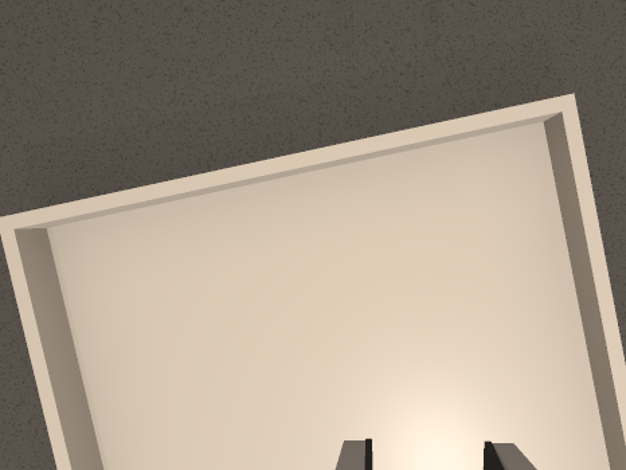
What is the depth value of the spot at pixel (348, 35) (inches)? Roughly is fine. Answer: I'd estimate 9 in.
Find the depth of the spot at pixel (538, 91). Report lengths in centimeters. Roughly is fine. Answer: Looks like 22 cm.
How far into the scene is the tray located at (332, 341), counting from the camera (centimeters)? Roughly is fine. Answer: 23 cm from the camera.
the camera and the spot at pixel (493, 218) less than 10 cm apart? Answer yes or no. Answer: no
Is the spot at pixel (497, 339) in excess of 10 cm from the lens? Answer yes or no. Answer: yes
